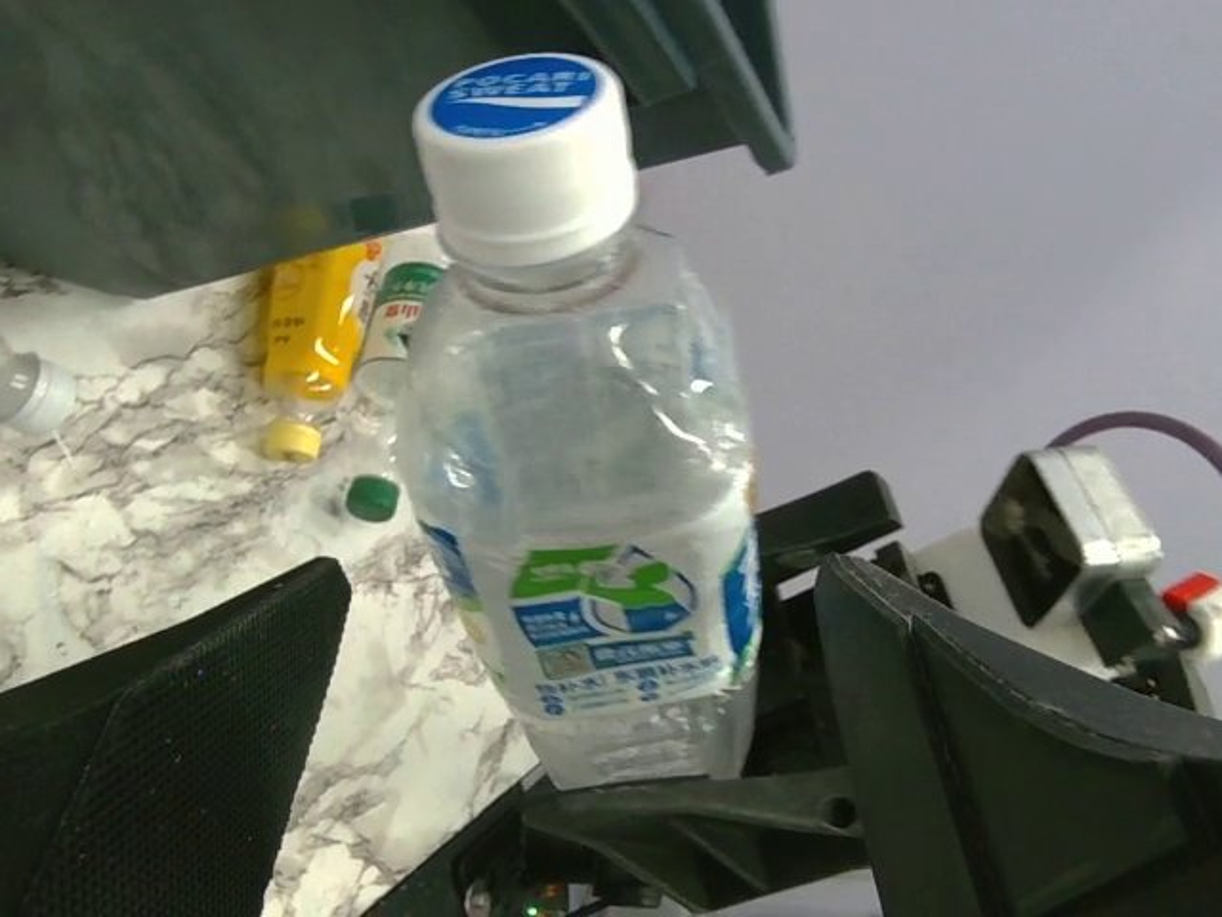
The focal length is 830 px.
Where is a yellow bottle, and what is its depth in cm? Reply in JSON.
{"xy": [310, 316], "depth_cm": 49.2}
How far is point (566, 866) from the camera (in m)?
0.649
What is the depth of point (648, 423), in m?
0.129
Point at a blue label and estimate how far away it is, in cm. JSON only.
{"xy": [512, 96], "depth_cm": 11.2}
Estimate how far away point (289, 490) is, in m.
0.512
